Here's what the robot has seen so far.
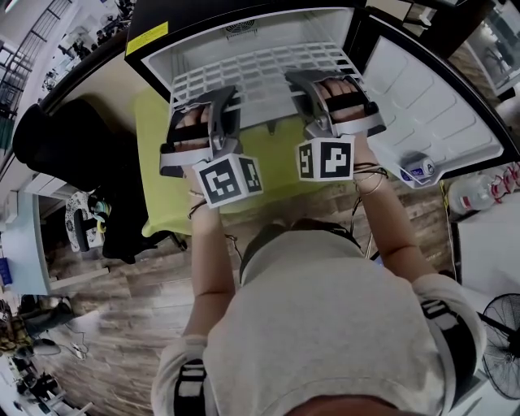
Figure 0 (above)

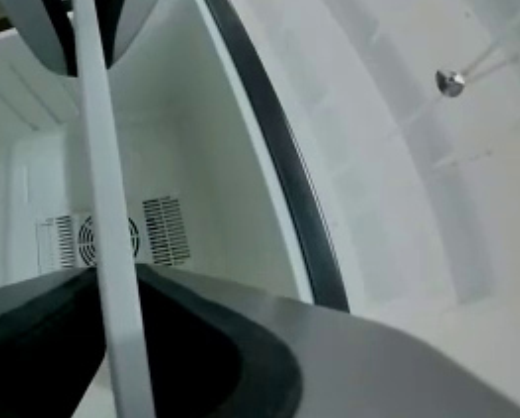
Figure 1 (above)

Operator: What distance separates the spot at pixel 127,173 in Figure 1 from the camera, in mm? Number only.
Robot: 376
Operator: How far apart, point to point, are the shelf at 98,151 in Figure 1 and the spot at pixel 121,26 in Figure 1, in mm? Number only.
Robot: 59
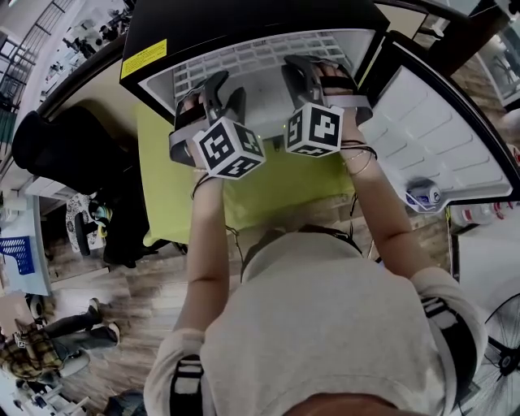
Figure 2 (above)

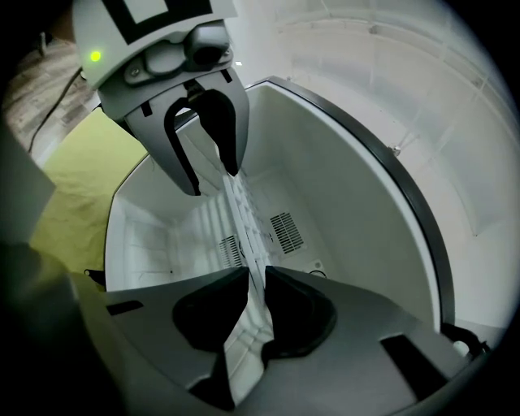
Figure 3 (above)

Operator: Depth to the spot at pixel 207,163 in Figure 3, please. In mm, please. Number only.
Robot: 249
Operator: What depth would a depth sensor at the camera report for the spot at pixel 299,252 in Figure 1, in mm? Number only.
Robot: 201
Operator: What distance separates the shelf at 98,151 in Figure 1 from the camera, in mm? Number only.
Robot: 89
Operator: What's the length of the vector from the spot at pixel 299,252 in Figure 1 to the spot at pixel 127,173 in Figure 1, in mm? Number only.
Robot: 272
